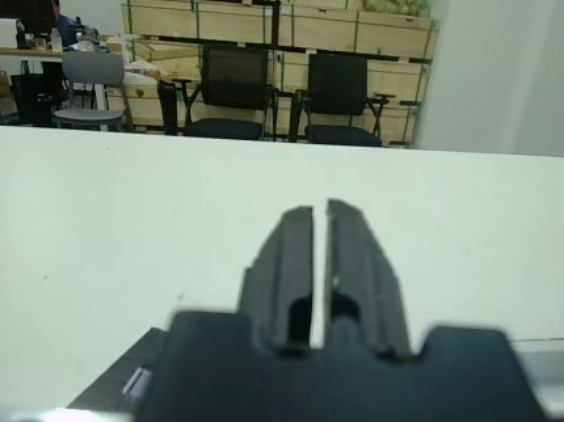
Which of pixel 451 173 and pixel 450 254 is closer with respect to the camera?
pixel 450 254

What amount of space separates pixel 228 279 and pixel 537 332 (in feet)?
0.69

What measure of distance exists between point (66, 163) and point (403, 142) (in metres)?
3.08

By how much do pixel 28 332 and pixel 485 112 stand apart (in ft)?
10.47

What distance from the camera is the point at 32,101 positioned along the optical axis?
9.833 feet

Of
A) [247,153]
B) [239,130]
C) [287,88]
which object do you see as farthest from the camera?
[287,88]

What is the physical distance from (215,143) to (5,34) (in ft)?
9.55

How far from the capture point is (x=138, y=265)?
0.968 feet

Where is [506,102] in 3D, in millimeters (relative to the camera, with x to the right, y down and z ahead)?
(1633, -790, 2756)

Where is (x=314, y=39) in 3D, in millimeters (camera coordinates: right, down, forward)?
(249, -1291, 3054)

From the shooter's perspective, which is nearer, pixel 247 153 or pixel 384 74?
pixel 247 153

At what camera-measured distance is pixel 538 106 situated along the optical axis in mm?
2684

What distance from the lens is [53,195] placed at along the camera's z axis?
0.41 meters

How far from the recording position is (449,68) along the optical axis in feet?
9.27

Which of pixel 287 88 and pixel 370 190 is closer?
pixel 370 190

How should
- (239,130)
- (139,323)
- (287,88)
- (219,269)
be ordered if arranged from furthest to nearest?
(287,88), (239,130), (219,269), (139,323)

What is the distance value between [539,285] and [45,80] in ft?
11.34

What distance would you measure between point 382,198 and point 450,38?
2.83 m

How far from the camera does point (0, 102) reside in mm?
3342

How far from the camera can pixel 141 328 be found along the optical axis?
0.23m

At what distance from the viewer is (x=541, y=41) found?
8.396 feet

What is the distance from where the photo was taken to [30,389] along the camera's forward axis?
0.19 meters

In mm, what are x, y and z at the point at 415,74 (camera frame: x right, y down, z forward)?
(1039, -1067, 3044)
